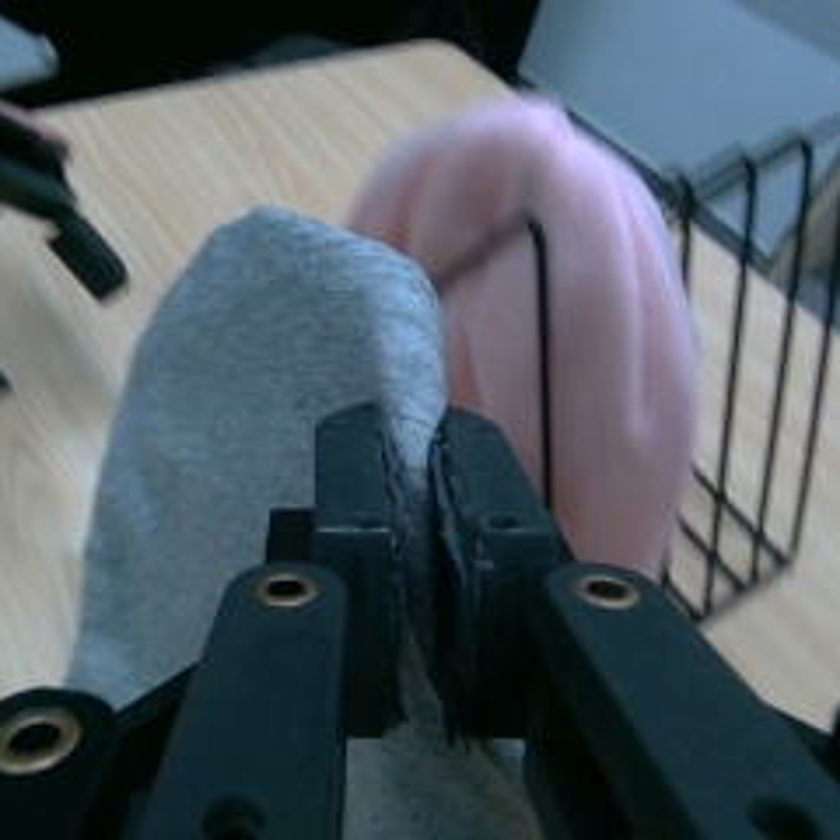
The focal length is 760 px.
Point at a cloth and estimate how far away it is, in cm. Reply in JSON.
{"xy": [495, 166], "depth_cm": 21.1}
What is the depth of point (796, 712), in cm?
31.6
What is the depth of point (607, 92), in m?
1.59
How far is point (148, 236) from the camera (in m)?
0.47
